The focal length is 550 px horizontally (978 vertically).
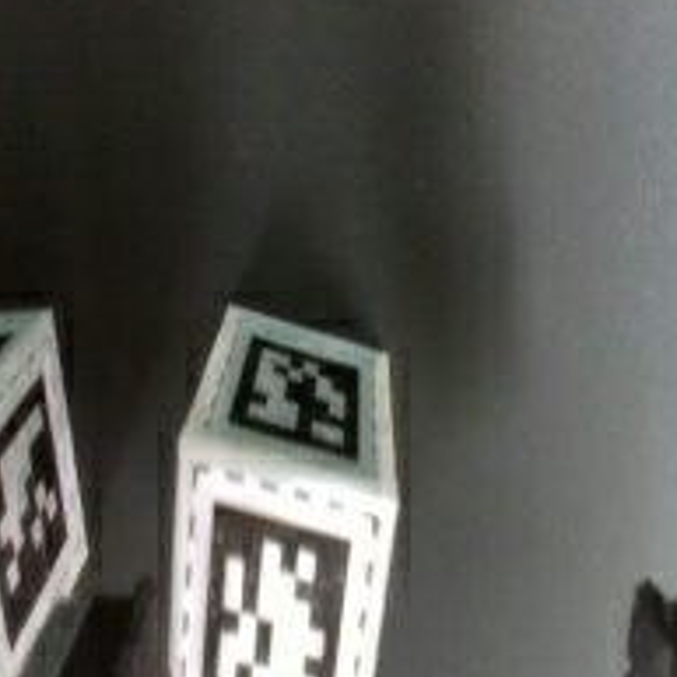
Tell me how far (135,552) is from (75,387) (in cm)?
2.0

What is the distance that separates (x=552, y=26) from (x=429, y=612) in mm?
62

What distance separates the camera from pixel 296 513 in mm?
69

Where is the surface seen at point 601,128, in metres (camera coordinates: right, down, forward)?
(0.042, -0.019, 0.087)

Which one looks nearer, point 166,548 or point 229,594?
point 229,594

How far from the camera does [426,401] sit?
0.317 feet

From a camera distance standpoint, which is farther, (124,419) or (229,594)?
(124,419)

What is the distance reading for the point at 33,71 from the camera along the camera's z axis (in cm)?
9.0

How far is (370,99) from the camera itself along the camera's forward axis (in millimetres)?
88

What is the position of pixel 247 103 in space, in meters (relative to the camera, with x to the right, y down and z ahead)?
(-0.015, -0.021, 0.089)

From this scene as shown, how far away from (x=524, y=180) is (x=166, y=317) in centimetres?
6.1

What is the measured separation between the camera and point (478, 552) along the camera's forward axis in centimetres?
10.2

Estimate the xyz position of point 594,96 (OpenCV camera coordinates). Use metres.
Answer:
(0.040, -0.021, 0.086)

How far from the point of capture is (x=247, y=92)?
8.9 cm

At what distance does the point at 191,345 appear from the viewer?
9.7 centimetres

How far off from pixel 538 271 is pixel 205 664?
0.06 m

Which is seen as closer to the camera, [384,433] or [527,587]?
[384,433]

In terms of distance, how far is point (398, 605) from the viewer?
105mm

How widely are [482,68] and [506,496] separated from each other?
0.141ft

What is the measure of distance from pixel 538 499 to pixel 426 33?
5.1 cm

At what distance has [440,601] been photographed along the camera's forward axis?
4.10 inches
